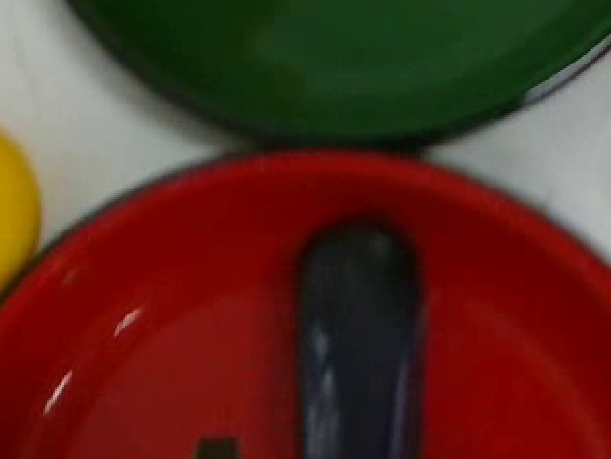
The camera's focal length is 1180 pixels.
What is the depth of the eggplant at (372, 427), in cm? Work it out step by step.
Real span ≈ 3.5 cm
Endpoints: (299, 427), (418, 427)
Span in pixels = 418 - 299 = 119 px
Depth = focal length * real span / span in pixels = 1180 * 3.5 / 119 = 34.7 cm
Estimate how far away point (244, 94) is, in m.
0.372
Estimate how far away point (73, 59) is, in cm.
39.6
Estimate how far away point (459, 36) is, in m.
0.384
